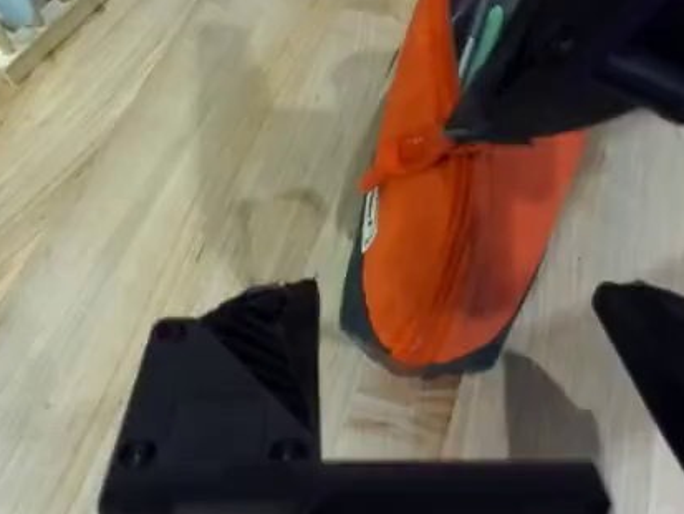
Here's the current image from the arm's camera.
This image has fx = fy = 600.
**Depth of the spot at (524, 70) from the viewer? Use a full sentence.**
The range from the camera to the spot at (524, 70) is 0.128 metres.

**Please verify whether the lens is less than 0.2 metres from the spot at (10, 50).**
no

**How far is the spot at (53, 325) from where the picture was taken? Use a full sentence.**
The picture puts the spot at (53, 325) at a depth of 0.293 metres.

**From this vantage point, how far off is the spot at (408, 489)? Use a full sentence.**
In this image, the depth of the spot at (408, 489) is roughly 0.088 metres.

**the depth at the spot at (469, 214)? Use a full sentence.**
In this image, the depth of the spot at (469, 214) is roughly 0.231 metres.

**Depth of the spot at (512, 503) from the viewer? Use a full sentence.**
The estimated depth of the spot at (512, 503) from the camera is 0.084 metres.

